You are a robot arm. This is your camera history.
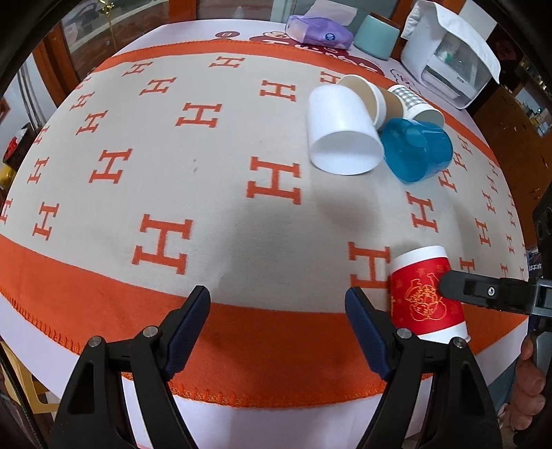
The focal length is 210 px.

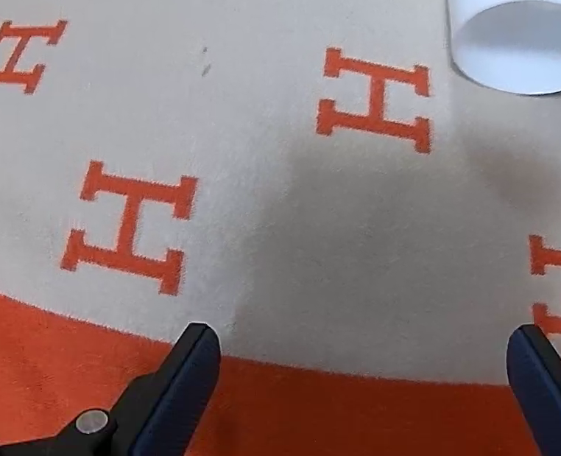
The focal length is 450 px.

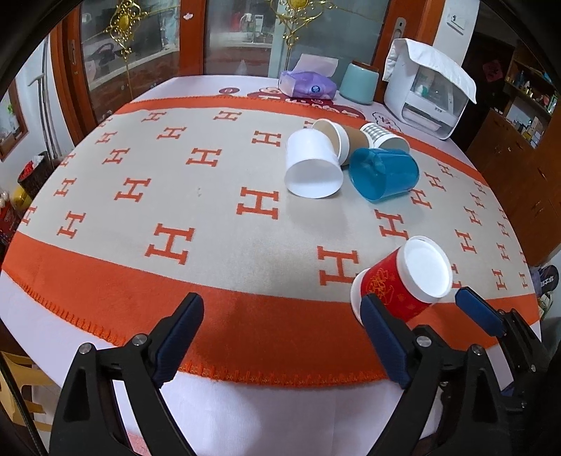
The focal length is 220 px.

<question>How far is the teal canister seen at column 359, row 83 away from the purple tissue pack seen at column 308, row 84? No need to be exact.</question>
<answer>0.18 m</answer>
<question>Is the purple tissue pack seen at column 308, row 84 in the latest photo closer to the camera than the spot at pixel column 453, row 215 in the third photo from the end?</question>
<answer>No</answer>
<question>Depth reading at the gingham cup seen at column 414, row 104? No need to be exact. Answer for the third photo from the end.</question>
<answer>0.19 m</answer>
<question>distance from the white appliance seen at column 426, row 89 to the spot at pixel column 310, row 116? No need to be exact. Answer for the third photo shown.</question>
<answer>0.41 m</answer>
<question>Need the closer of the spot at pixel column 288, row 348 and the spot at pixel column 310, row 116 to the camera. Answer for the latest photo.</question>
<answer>The spot at pixel column 288, row 348</answer>
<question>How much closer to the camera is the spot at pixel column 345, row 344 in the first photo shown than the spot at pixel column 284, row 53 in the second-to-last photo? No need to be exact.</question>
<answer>0.04 m</answer>
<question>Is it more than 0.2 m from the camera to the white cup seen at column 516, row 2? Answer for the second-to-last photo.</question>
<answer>No</answer>
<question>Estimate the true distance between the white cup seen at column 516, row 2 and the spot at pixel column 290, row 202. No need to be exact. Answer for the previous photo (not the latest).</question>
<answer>0.11 m</answer>
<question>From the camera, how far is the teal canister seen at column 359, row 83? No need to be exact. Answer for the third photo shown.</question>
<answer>0.49 m</answer>
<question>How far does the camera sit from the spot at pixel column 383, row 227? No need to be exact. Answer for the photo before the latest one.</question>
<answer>0.16 m</answer>
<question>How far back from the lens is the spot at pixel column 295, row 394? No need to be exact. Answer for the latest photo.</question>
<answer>0.14 m</answer>
